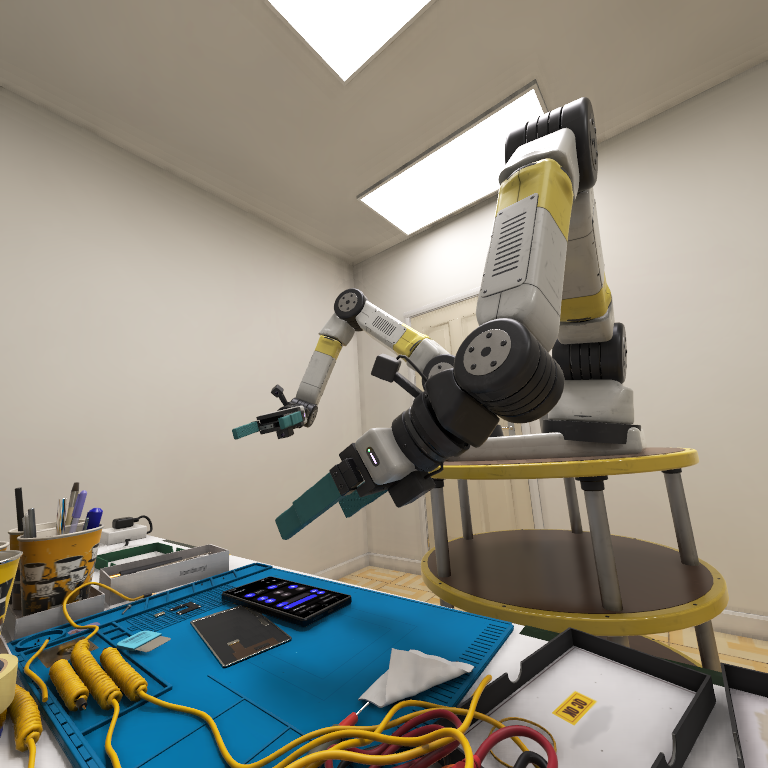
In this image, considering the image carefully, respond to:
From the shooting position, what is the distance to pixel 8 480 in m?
1.479

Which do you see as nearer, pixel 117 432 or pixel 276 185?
pixel 117 432

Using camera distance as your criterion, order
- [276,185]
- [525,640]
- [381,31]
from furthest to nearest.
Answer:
[276,185]
[381,31]
[525,640]

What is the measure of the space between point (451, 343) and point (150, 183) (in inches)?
85.17

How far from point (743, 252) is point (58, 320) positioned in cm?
330.2

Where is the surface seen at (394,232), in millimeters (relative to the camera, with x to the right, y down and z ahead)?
(87, -1258, 2991)

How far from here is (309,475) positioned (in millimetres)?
2673

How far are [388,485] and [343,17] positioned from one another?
194.5 centimetres

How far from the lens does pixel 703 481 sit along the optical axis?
176.8cm

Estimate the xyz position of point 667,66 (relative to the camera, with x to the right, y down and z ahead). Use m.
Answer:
(1.399, -1.567, 1.778)

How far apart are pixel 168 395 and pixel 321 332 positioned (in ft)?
4.547

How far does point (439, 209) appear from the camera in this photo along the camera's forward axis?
8.821 ft

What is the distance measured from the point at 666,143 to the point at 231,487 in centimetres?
319.0

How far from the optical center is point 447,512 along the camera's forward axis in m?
2.611

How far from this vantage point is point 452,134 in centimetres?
207.1

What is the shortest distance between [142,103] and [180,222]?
1.935 feet

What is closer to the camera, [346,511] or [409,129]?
[346,511]

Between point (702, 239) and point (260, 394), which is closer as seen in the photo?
point (702, 239)

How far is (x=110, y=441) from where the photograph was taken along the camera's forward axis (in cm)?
176.7

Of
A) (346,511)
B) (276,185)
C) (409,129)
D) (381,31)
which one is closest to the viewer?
(346,511)

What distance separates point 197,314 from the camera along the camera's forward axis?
221.0 cm

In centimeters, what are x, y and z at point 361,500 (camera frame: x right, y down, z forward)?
(-2.8, 14.5, 44.9)

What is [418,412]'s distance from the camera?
33.0 centimetres
